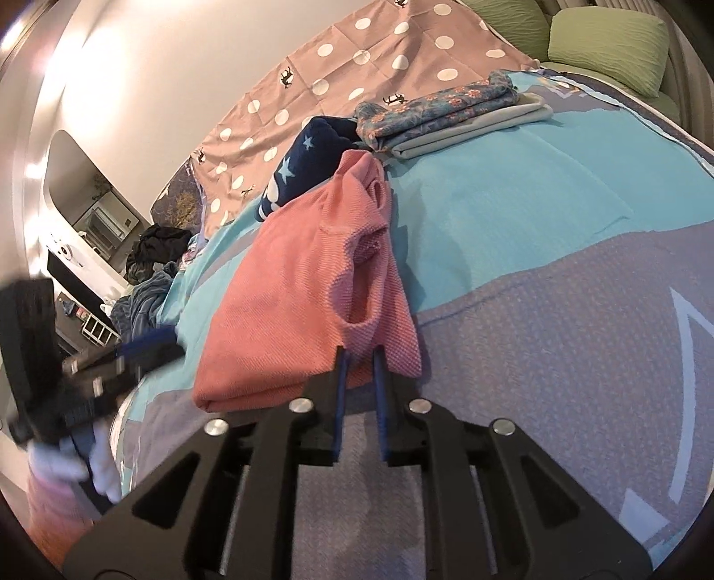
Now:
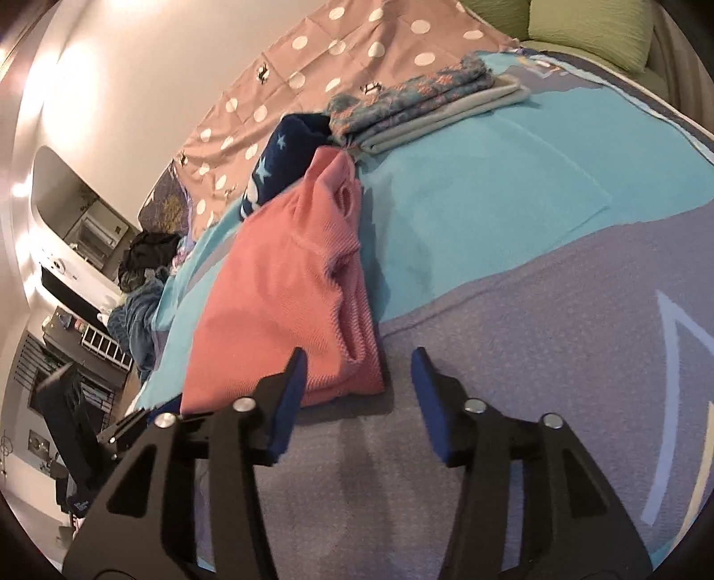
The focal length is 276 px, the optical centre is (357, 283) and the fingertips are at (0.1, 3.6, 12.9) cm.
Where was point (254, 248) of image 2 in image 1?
[280, 238]
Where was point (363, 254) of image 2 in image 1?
[395, 249]
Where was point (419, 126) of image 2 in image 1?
[448, 136]
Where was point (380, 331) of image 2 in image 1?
[418, 320]
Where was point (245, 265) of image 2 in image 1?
[270, 254]
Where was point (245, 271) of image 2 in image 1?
[270, 261]
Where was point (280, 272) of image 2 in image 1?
[308, 261]
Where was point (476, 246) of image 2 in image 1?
[507, 245]
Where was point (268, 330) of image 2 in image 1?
[292, 319]
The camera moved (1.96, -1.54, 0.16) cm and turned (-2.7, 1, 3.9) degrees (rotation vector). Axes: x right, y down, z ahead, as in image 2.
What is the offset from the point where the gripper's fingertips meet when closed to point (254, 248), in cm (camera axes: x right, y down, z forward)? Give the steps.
In image 1: (280, 238)
Lens distortion: too large to triangulate
Depth by eye ≈ 25.9 cm
Right of the camera ≈ -10.3 cm
Down from the camera ≈ -3.5 cm
Offset = (right, down, depth) - fingertips = (-10.3, -3.5, 25.9) - (0.1, 3.6, 12.9) = (-10.4, -7.1, 13.0) cm
Between the fingers? no
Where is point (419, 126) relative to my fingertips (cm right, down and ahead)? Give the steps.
In image 1: (448, 136)
Lens distortion: too large to triangulate
Depth by eye ≈ 26.3 cm
Right of the camera ≈ 6.8 cm
Down from the camera ≈ -17.3 cm
Offset = (right, down, depth) - fingertips = (6.8, -17.3, 26.3) - (0.1, 3.6, 12.9) = (6.7, -20.9, 13.4) cm
Between the fingers? no
